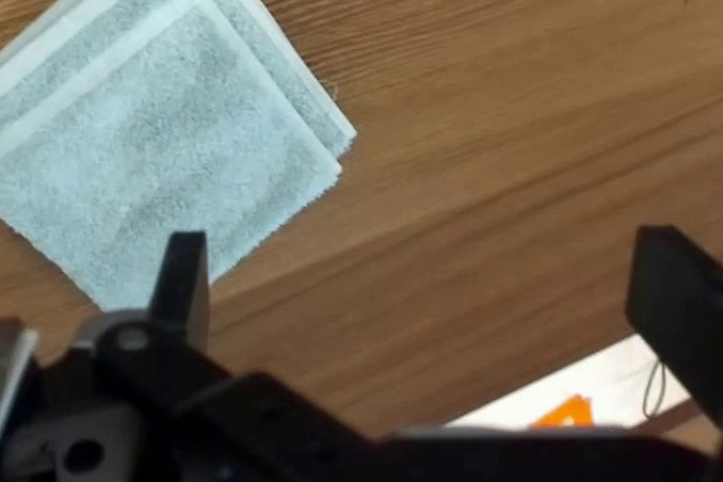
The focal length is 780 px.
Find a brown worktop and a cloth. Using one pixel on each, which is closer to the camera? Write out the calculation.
Brown worktop: pixel (517, 53), depth ≈ 49.8 cm
Cloth: pixel (155, 116), depth ≈ 43.6 cm
Comparison: 43.6 < 49.8
Closer to the camera: cloth
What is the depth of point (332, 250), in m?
0.501
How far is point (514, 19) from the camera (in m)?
0.490
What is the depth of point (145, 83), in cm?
42.9
